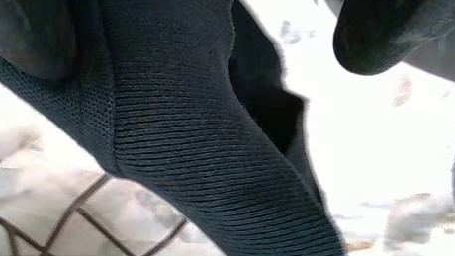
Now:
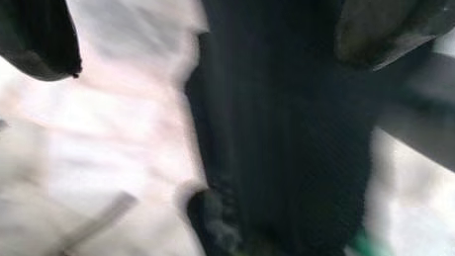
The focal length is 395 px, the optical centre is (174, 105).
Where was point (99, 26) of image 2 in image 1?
out of view
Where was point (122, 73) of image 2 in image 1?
hidden
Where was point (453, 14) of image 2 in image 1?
on the gripper
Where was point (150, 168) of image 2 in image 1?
hidden
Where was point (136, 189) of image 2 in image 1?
hidden
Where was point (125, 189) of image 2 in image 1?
hidden
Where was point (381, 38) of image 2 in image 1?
on the gripper
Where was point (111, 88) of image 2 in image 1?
hidden
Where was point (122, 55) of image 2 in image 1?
hidden
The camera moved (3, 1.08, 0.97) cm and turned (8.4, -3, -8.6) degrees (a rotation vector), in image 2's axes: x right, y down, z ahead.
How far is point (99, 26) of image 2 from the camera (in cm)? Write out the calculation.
Match in image 1: out of view, so can't triangulate
Depth by eye ≈ 85.5 cm
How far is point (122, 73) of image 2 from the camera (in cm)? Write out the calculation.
Match in image 1: hidden, so can't triangulate
Depth by eye ≈ 90.1 cm
